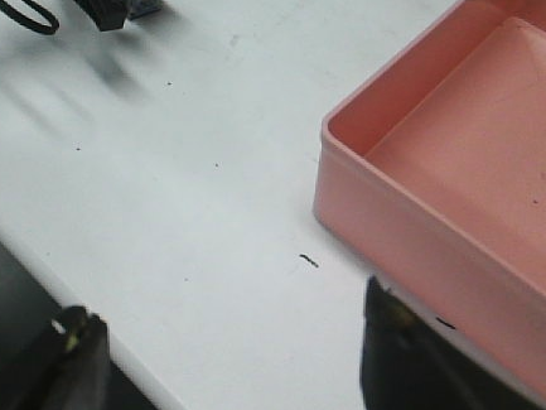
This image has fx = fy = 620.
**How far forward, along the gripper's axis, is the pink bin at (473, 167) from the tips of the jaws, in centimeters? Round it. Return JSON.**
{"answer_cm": 35}

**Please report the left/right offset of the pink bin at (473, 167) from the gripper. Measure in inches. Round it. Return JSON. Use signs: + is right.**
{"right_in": 7}

